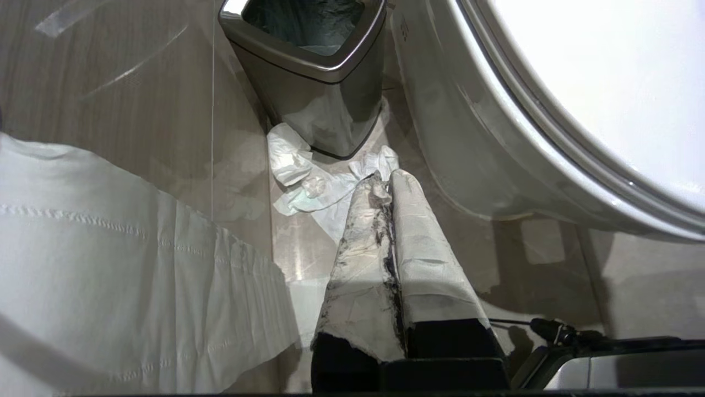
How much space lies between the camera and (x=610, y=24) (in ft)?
1.002

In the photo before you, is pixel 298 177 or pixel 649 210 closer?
pixel 649 210

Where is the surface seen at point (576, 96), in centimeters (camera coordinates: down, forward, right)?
(-8.8, 28.8, 18.2)

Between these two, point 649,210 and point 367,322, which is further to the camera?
point 649,210

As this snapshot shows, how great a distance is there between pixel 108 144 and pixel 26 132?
0.217 feet

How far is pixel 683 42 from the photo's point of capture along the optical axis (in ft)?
0.978

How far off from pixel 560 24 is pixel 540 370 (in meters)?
0.371

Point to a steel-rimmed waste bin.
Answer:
(309, 49)

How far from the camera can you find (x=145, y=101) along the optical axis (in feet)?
1.066

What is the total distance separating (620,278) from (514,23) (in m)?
0.595

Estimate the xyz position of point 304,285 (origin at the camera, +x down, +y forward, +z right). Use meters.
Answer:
(0.154, 0.683, -0.093)

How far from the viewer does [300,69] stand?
1.639ft

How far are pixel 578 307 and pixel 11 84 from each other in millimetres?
804

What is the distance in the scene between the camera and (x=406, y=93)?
0.798m

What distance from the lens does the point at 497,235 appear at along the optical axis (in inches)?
27.65

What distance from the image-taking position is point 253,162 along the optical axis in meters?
0.659

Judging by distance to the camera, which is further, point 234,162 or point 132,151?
point 234,162

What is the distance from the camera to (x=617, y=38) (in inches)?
11.88
